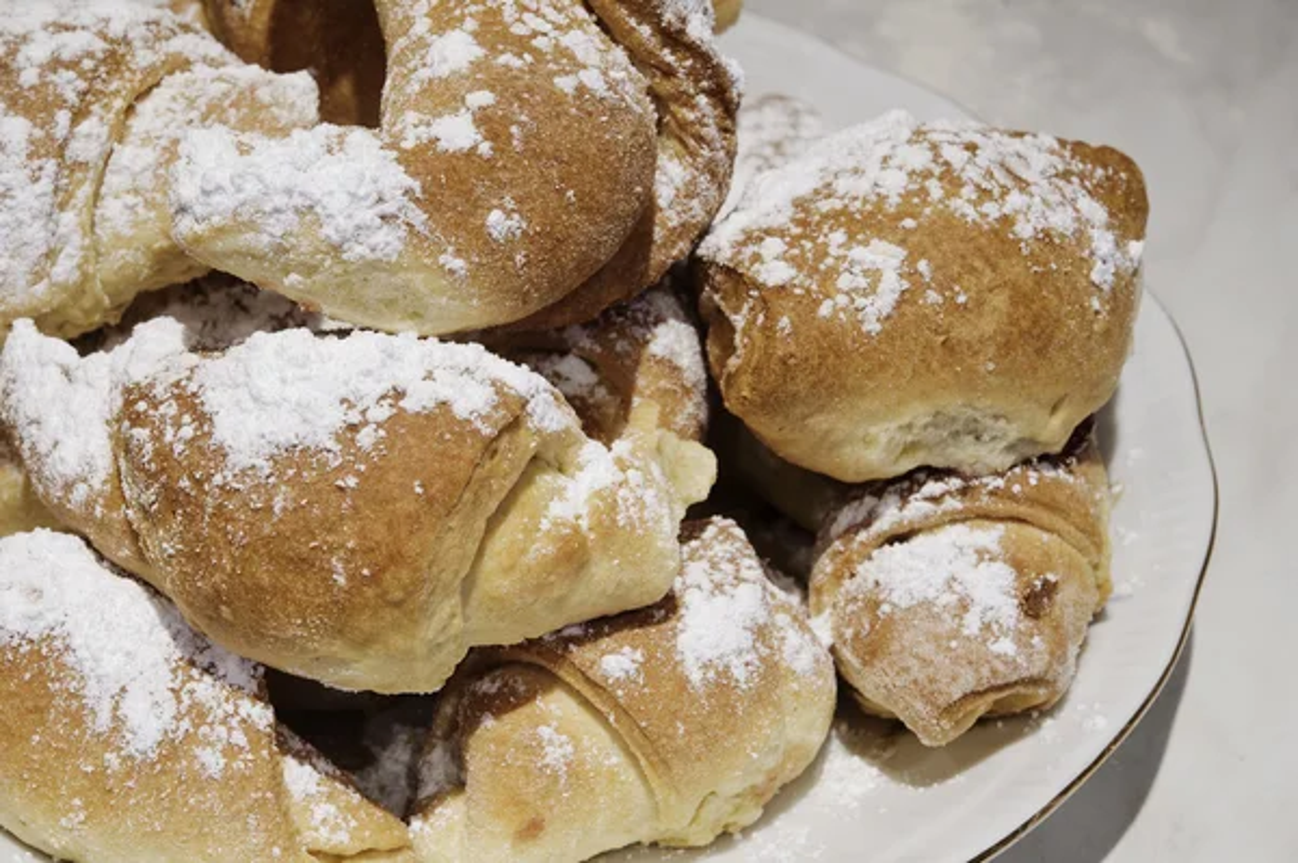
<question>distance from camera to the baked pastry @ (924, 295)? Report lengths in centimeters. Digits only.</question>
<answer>34.1</answer>
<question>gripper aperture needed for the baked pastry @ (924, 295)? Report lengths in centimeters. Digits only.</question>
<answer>7.5</answer>
